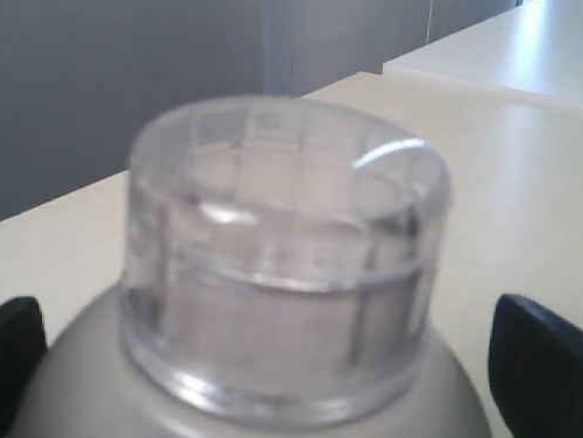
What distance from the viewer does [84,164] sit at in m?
0.93

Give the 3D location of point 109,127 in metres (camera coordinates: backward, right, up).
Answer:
(-0.940, -0.304, 0.153)

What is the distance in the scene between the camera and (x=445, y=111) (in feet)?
2.27

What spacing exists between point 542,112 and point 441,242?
0.32 metres

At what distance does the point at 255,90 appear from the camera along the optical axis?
3.938 ft

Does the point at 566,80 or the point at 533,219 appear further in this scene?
the point at 566,80

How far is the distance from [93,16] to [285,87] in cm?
52.8

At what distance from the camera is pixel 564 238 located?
46.1cm

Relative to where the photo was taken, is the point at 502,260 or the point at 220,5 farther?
the point at 220,5

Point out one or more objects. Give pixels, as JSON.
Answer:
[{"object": "dome", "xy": [286, 417]}]

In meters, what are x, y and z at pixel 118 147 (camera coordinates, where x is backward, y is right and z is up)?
(-0.966, -0.298, 0.123)

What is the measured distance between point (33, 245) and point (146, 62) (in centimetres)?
57.0

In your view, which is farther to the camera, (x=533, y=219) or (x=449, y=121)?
(x=449, y=121)

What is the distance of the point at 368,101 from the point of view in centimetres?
72.7

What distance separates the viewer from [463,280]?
41.5 cm

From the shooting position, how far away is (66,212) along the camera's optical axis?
1.641ft

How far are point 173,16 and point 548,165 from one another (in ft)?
2.18

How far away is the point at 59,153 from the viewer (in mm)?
887
